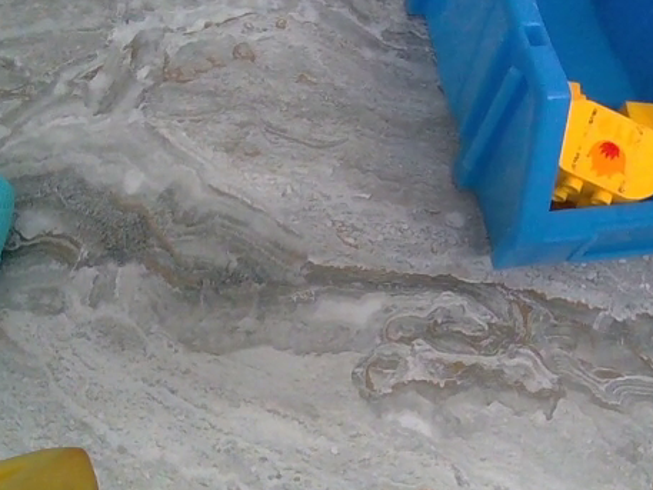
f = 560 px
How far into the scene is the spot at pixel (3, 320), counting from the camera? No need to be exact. 0.27 meters.
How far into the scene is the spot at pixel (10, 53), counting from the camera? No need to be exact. 0.34 meters.
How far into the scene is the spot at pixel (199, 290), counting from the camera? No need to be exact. 0.29 meters.
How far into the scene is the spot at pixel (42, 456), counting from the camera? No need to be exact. 0.09 meters.
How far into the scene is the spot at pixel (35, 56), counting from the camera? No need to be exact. 0.34 meters.
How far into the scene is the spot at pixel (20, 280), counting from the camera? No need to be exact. 0.28 meters.
